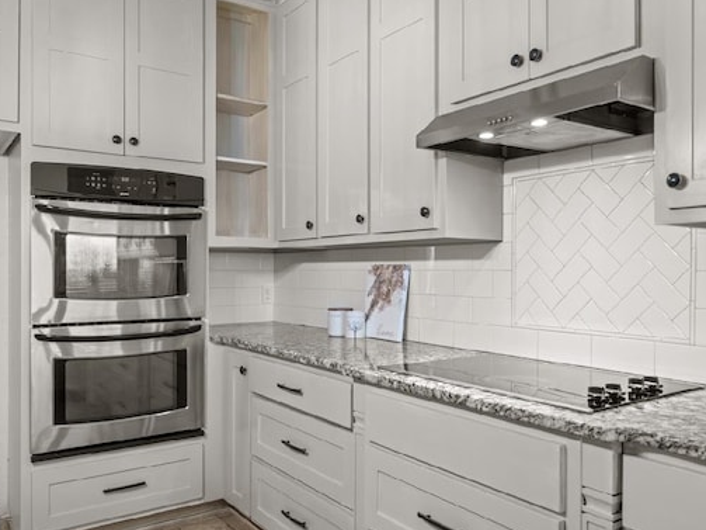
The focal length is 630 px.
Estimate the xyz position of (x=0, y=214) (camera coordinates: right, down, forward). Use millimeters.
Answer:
(-1684, -241, 3057)

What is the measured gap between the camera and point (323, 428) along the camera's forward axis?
2.38m

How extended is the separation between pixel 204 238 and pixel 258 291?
0.71 meters

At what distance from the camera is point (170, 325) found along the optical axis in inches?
120

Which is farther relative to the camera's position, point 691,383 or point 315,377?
point 315,377

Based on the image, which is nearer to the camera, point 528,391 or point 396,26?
point 528,391

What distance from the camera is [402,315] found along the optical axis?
9.37 feet

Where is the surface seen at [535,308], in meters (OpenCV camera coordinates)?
(0.68, 0.16, 2.34)

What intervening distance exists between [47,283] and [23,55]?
97 cm

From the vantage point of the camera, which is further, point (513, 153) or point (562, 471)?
point (513, 153)

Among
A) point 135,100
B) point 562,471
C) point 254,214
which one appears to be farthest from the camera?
point 254,214

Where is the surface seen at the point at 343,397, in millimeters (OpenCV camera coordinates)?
(-35, 470, 2254)

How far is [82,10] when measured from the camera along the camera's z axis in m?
2.86

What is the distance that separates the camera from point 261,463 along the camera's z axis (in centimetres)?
285

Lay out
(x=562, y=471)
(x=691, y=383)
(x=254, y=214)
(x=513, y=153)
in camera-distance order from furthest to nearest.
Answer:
(x=254, y=214), (x=513, y=153), (x=691, y=383), (x=562, y=471)

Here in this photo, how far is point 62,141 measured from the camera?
2807 millimetres

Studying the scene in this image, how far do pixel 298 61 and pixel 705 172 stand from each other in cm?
218

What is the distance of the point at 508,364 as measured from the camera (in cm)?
220

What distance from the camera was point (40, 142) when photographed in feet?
9.04

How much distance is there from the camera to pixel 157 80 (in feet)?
10.0

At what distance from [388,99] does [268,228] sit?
1120 mm

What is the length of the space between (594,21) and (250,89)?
2.17 meters

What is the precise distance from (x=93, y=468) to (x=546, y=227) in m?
2.20
